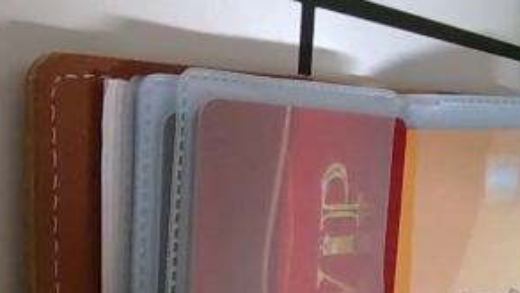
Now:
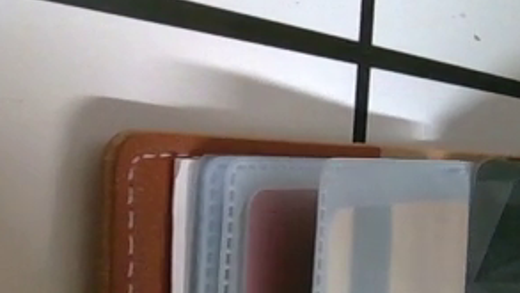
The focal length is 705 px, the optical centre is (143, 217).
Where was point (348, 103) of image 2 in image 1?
[293, 40]
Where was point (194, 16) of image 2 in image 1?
out of view
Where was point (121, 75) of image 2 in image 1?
out of view
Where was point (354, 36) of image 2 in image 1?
out of view
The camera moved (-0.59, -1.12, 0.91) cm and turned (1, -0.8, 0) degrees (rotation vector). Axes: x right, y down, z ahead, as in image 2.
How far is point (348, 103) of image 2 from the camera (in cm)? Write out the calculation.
In image 1: (293, 40)
Lens distortion: small
With the camera's turn undone = (293, 40) rotated by (-1, 0.8, 0) degrees = (303, 53)
Shift in y = 53 - 103 = -50 px
Pixels from centre = 53 - 217 = -164 px
Depth = (focal length × move down - pixels from centre × move ahead) / shift = (705 × (-1.12) - (-164) × 0.91) / (-50) = (-789.6 - (-149.24)) / (-50) = -640.36 / (-50) = 12.8 cm
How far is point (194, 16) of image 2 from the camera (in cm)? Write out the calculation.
In image 1: out of view, so can't triangulate
Depth ≈ 10.0 cm
